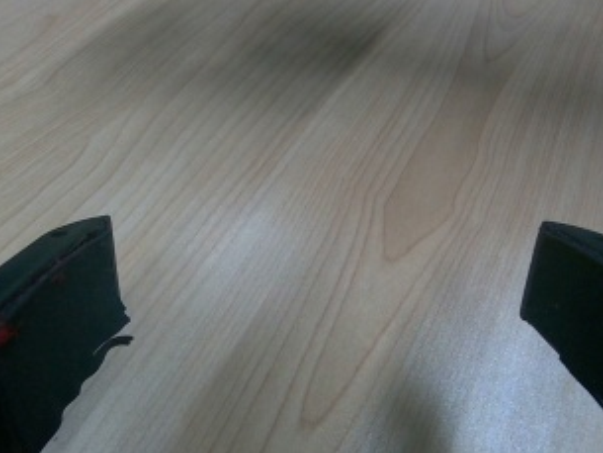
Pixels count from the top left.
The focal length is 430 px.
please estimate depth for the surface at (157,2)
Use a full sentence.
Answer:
Relative to the camera, the surface at (157,2) sits at a depth of 0.241 metres.
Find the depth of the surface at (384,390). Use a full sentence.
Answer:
Along the camera's viewing axis, the surface at (384,390) is 0.121 metres out.
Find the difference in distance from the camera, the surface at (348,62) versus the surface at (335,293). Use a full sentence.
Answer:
Seen from the camera, the surface at (348,62) lies further off than the surface at (335,293) by about 0.071 metres.
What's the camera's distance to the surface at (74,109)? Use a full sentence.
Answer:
The distance between the lens and the surface at (74,109) is 0.187 metres.
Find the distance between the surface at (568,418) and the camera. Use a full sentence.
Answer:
Relative to the camera, the surface at (568,418) sits at a depth of 0.119 metres.
